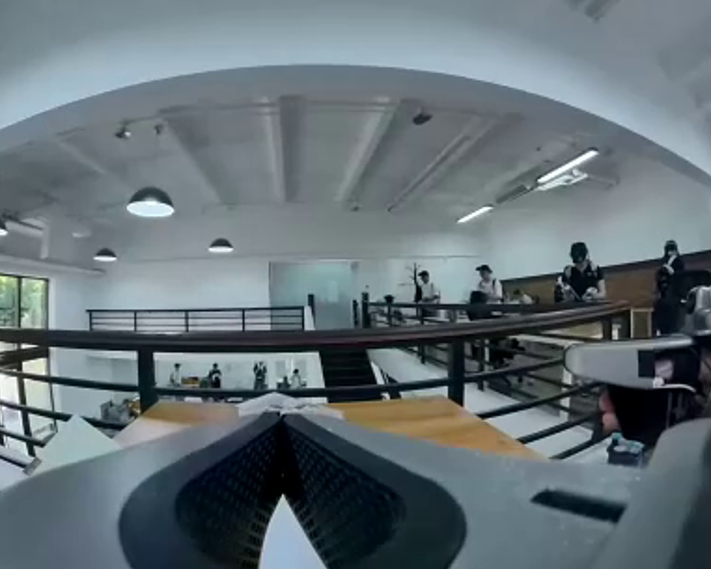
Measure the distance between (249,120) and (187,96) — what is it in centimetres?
291.3

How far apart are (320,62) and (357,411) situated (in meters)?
1.43

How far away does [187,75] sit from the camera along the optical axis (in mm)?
940

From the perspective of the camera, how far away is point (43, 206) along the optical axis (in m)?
3.27

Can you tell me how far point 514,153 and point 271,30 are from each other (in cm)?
510.3

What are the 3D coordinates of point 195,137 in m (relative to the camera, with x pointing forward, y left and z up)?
(3.507, 2.336, 2.289)

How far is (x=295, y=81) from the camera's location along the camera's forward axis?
1144 millimetres

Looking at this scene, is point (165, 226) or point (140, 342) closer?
point (140, 342)

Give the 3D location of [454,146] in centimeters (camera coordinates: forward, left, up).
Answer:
(448.5, -171.6, 225.2)

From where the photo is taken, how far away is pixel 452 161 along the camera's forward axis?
16.407 feet

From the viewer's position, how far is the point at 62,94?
0.77 meters

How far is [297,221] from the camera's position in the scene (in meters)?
6.85

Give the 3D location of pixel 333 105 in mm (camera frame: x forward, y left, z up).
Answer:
(3517, 210, 2467)

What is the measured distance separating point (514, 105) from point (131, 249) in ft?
25.46

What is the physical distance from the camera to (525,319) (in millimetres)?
1279

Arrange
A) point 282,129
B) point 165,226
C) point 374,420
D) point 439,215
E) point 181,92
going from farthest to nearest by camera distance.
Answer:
point 439,215
point 165,226
point 282,129
point 181,92
point 374,420

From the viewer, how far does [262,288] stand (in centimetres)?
673.8

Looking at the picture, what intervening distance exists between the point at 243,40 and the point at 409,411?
1715 millimetres

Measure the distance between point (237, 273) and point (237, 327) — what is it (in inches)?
54.98

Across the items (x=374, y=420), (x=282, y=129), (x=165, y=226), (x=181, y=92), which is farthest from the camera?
(x=165, y=226)

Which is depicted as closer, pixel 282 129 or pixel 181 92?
pixel 181 92

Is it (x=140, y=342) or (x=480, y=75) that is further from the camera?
(x=480, y=75)

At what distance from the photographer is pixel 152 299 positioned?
233.69 inches
